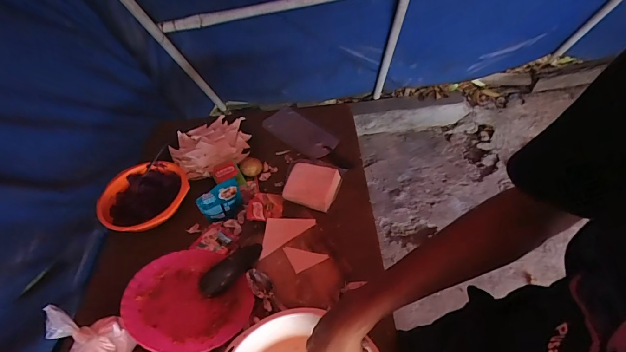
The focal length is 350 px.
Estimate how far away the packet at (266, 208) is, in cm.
80.9
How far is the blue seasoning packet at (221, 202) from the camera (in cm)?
77.1
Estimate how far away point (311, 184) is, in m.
0.824
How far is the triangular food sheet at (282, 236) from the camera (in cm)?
75.9
